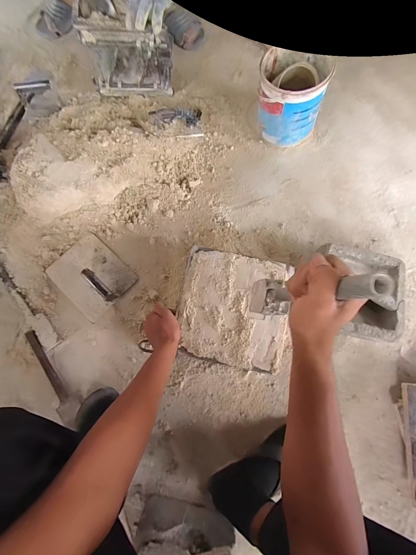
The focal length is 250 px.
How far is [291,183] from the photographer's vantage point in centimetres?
72.3

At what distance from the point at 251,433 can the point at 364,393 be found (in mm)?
304

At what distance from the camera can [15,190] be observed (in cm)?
60.4

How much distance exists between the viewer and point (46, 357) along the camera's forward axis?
606 millimetres

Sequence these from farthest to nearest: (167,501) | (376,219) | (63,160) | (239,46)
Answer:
(239,46), (376,219), (63,160), (167,501)

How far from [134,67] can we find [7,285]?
0.698 meters

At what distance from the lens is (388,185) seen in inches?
27.79

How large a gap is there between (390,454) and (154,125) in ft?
3.434

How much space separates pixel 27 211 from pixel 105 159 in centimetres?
23.7

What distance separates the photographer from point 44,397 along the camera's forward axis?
59.8 centimetres

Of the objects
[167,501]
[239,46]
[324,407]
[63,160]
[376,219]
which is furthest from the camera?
[239,46]

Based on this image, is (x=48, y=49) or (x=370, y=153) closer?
(x=370, y=153)

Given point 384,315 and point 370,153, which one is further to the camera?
point 370,153

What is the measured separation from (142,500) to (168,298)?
471 mm

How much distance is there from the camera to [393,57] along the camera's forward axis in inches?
31.66

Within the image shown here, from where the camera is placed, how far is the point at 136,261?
67.6 centimetres

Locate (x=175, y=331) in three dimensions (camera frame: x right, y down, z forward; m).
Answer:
(-0.066, 0.109, 0.494)

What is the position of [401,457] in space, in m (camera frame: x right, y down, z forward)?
(0.452, 0.422, 0.575)

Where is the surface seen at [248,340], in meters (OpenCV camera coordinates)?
(0.085, 0.133, 0.516)

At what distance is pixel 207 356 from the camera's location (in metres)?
0.513

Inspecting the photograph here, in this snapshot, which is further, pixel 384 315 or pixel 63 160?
pixel 63 160

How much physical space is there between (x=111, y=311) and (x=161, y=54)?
71.9 centimetres

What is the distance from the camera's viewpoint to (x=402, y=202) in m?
0.696
